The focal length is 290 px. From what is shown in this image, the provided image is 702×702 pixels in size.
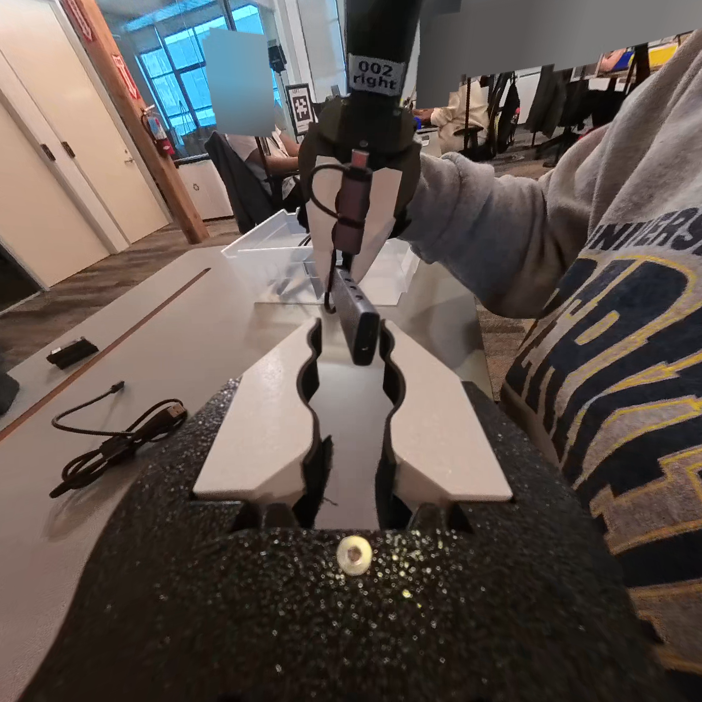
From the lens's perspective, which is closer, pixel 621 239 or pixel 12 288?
pixel 621 239

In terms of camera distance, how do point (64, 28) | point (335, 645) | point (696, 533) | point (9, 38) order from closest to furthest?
1. point (335, 645)
2. point (696, 533)
3. point (9, 38)
4. point (64, 28)

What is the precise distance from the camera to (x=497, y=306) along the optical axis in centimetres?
36.6

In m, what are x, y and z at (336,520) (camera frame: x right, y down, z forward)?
(-0.011, 0.131, 0.228)

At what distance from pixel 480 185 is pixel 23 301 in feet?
14.65

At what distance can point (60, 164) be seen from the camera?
10.735 ft

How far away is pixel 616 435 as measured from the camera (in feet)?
0.49

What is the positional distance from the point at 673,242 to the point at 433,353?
0.708ft

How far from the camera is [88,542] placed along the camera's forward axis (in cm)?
24.9

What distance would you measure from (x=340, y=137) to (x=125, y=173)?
17.650 ft

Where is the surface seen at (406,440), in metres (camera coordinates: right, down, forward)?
(0.014, 0.023, 0.075)

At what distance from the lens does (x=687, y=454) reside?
0.12 m

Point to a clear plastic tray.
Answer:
(391, 265)

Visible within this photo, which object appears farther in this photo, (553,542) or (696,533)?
(696,533)

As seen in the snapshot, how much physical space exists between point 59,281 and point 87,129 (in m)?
1.92

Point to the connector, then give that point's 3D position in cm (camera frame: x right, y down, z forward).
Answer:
[351, 201], at (0.0, -8.3, 16.3)

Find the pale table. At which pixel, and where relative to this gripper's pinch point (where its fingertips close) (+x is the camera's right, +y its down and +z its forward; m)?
(190, 304), offset (-0.318, -0.078, 0.431)

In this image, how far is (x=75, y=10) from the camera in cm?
235.2

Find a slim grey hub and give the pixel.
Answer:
[355, 304]

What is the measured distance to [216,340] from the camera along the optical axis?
18.18 inches

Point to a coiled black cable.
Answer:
(114,444)

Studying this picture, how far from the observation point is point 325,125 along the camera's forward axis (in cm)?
21.9
